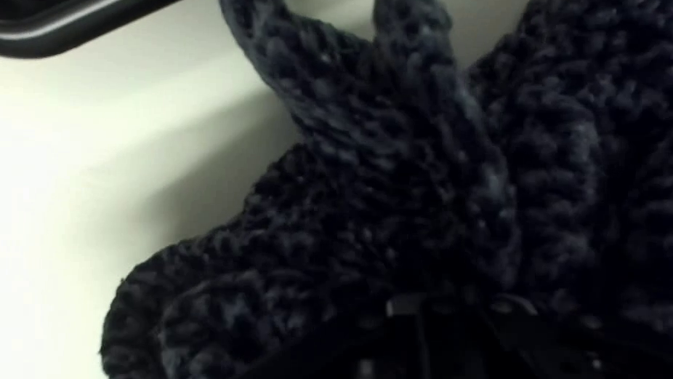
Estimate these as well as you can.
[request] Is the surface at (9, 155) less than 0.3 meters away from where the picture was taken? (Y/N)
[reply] Y
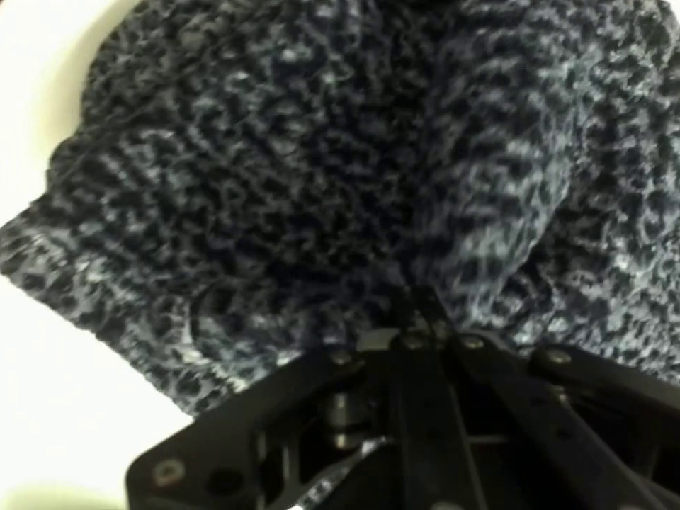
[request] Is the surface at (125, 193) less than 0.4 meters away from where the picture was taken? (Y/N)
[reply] Y
